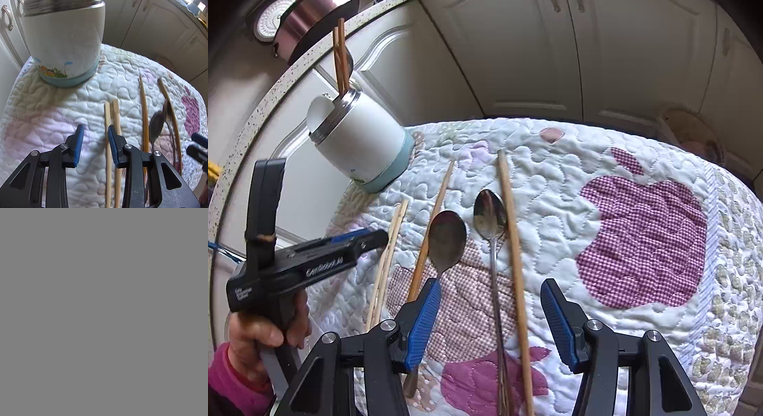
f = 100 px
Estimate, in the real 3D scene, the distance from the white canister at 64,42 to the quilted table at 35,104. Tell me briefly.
roughly 9.9 centimetres
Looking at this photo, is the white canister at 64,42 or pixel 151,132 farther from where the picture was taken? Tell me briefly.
The farther one is pixel 151,132.
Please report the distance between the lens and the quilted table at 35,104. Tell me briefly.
I'd estimate 12.0 centimetres.
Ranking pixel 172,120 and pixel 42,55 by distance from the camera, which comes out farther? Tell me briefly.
It would be pixel 172,120.
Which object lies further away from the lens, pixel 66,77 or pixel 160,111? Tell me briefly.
Pixel 160,111, it's more distant.
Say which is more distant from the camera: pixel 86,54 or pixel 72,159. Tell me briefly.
Pixel 86,54 is the farther one.
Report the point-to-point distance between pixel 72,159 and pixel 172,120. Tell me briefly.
I get 19.2 centimetres.
